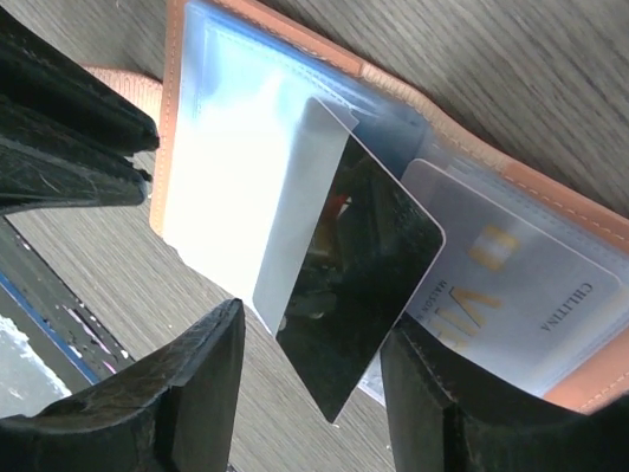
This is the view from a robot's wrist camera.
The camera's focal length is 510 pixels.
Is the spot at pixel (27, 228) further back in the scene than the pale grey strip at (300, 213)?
Yes
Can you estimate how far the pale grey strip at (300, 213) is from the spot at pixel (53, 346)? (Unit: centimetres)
26 centimetres
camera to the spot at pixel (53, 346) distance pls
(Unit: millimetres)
332 millimetres
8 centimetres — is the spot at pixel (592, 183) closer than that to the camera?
No
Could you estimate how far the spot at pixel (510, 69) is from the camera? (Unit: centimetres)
11 centimetres
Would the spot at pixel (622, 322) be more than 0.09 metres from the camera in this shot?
Yes
